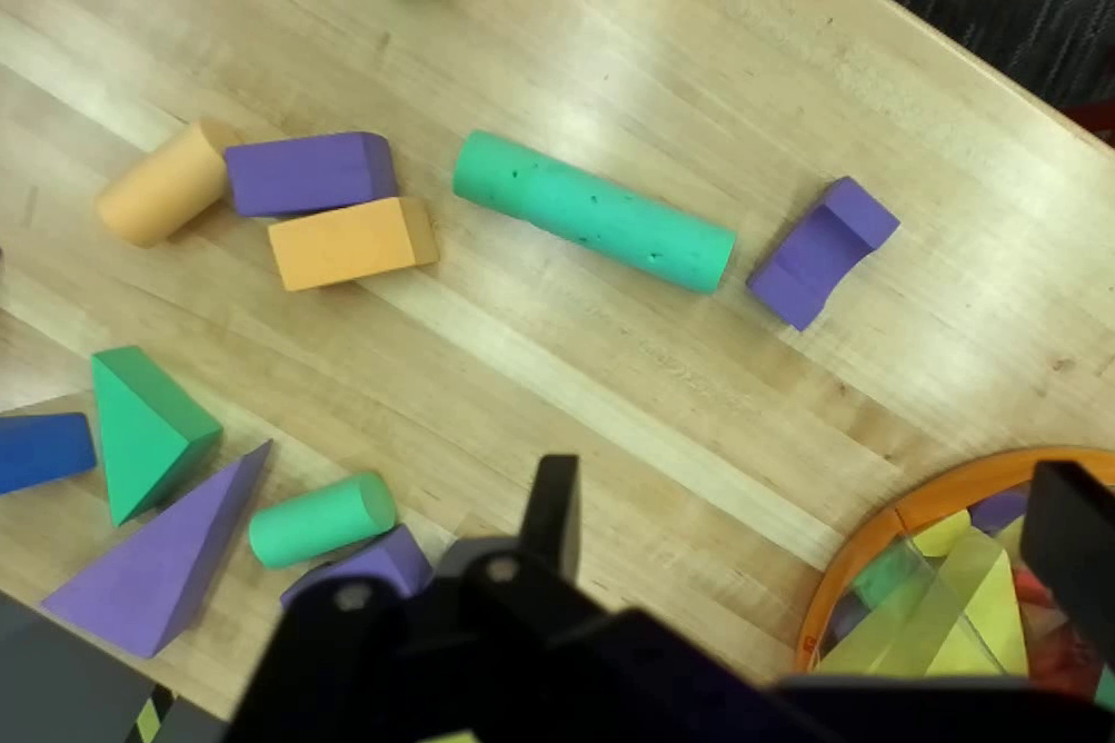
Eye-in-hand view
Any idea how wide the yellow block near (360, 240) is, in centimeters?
approx. 3.8 cm
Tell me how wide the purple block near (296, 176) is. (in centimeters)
approx. 3.8 cm
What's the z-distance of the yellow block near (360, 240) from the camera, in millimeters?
approx. 448 mm
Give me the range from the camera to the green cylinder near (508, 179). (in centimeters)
approx. 44.1 cm
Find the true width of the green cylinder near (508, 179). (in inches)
approx. 1.4 in
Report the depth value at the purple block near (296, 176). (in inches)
approx. 17.4 in
